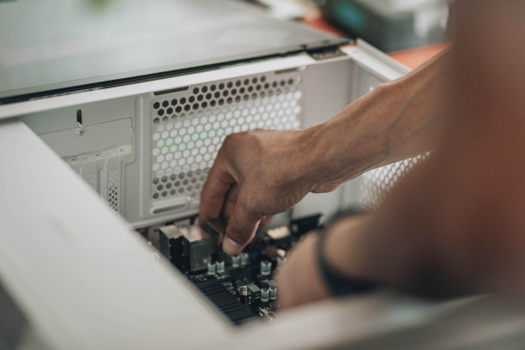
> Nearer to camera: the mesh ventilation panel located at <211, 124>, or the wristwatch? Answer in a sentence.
Looking at the mesh ventilation panel located at <211, 124> and the wristwatch, what sits nearer the lens is the wristwatch.
